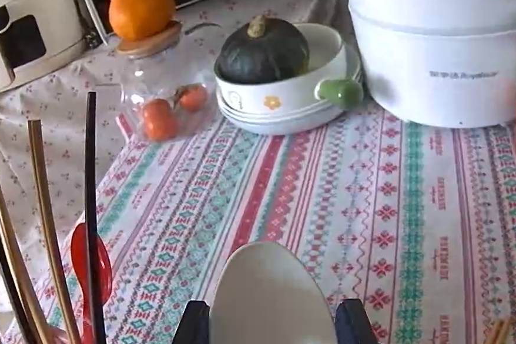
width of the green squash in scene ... 9.9 centimetres.
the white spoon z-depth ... 12.3 centimetres.
